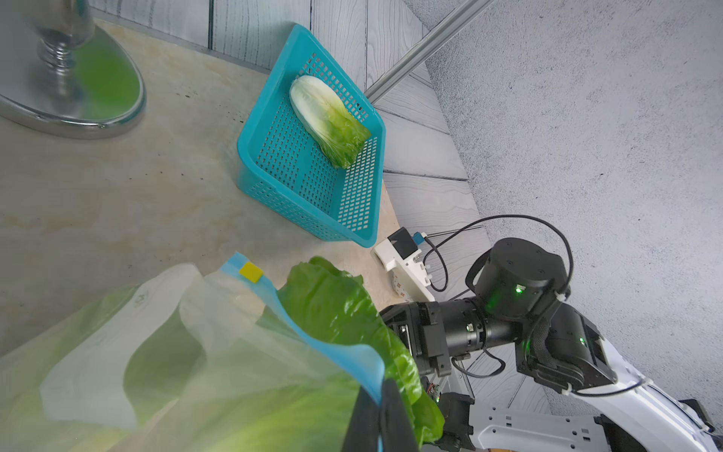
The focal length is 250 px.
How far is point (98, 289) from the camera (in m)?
0.257
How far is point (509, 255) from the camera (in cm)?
22.7
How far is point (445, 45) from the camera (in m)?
0.645
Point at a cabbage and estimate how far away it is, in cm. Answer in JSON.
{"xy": [340, 134], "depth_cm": 50.2}
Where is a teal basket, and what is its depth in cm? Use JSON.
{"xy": [327, 198], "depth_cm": 53.9}
